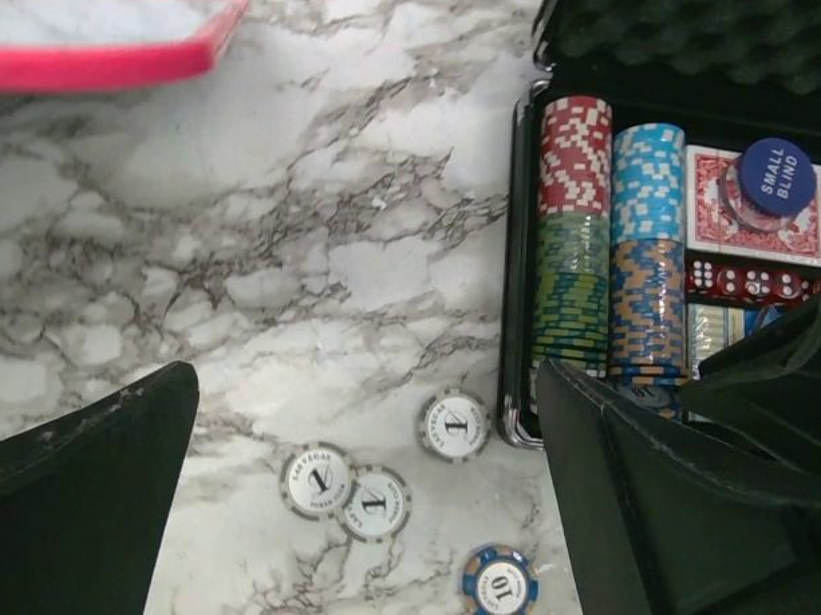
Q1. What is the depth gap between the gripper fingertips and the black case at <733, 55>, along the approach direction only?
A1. about 23.0 centimetres

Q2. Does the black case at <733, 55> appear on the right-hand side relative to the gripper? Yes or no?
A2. yes

